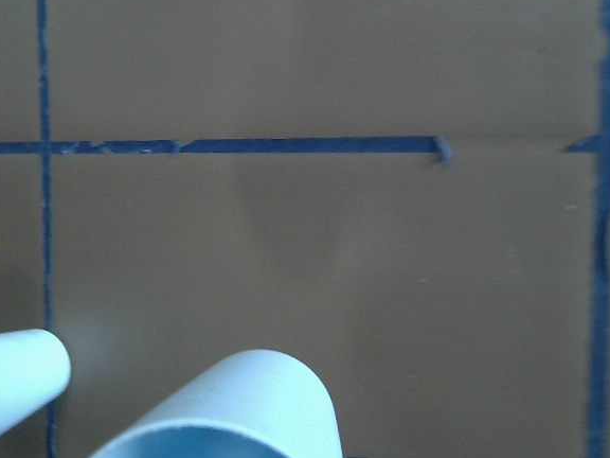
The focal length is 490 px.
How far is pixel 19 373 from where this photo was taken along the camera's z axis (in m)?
0.320

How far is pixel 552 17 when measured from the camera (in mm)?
264

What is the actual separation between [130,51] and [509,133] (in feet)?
0.848

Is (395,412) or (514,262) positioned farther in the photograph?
(395,412)

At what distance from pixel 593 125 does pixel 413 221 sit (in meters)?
0.107

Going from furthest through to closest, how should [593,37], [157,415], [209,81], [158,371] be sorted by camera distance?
[158,371] > [209,81] > [593,37] > [157,415]

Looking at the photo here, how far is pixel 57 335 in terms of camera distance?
385 millimetres

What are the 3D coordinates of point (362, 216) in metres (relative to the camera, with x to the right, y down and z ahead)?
(0.036, -0.008, 0.304)

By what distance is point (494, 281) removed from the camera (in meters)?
0.284

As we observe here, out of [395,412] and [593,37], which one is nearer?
[593,37]

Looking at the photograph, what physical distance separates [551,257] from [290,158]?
16.3 centimetres

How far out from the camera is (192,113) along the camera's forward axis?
33.4 centimetres

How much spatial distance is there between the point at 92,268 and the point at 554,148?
1.058ft

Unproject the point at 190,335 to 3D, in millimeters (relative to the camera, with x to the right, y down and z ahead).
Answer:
(-82, 76, 348)

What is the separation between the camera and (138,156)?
34.9 cm

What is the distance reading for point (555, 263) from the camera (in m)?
0.273

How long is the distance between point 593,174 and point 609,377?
4.39 inches

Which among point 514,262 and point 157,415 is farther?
point 514,262

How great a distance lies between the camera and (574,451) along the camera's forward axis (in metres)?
0.278

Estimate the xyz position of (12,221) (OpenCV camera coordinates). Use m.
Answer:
(-0.235, -0.006, 0.390)

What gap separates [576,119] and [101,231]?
0.321 m

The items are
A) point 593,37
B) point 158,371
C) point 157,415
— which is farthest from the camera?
point 158,371

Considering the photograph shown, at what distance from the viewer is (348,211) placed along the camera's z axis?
1.005 feet
